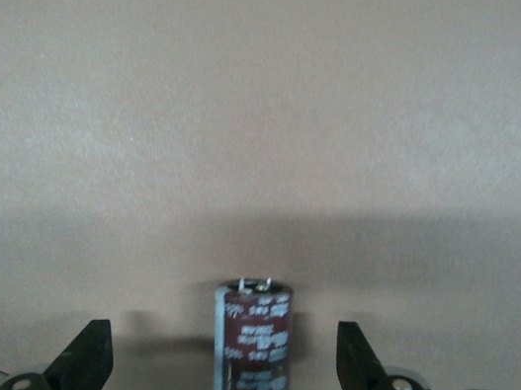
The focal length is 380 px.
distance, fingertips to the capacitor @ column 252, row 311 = 1.5 in
